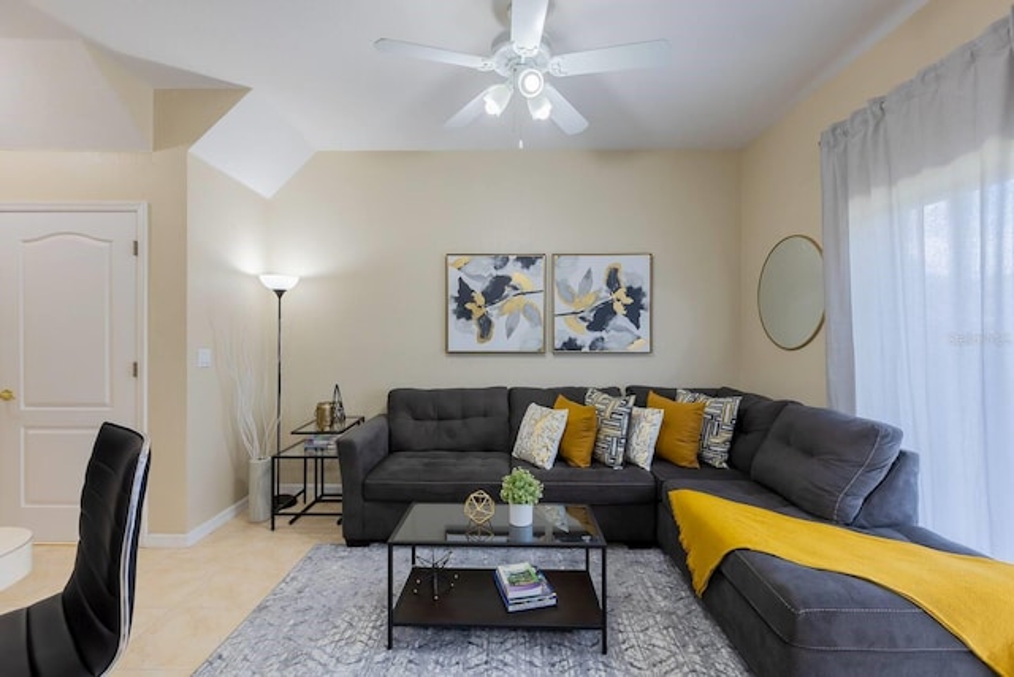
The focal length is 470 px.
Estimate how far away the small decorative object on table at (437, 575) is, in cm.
215.5
